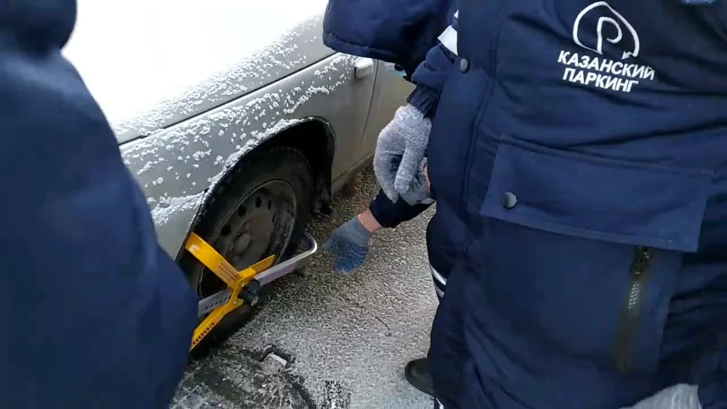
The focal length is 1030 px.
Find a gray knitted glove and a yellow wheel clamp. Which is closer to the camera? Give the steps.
Gray knitted glove: pixel (401, 151), depth ≈ 213.2 cm
Yellow wheel clamp: pixel (238, 280), depth ≈ 250.9 cm
Compare the depths: 213.2 < 250.9
Answer: gray knitted glove
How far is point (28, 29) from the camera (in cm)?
127.5
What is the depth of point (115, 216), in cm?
137.9
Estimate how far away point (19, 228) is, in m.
1.31
